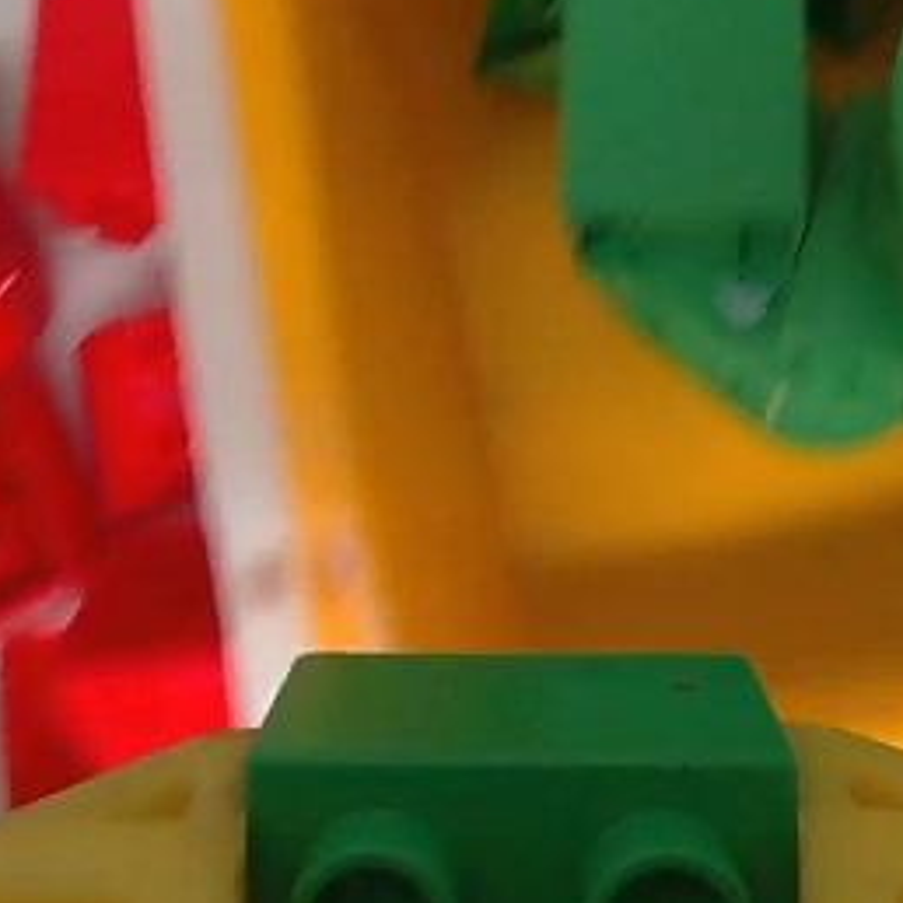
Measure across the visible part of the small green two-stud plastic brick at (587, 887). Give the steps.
Actual span ≈ 3.1 cm
Edges: (250, 887), (799, 887)
Apparent span = 799 - 250 = 549 px
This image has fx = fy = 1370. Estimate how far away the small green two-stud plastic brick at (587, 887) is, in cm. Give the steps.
Distance from the camera = focal length * actual span / apparent span = 1370 * 3.1 / 549 = 7.7 cm
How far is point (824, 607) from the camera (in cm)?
22.3
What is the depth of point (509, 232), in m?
0.245
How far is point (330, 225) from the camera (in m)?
0.176
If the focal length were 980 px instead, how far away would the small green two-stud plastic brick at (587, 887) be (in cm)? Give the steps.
Distance from the camera = focal length * actual span / apparent span = 980 * 3.1 / 549 = 5.5 cm
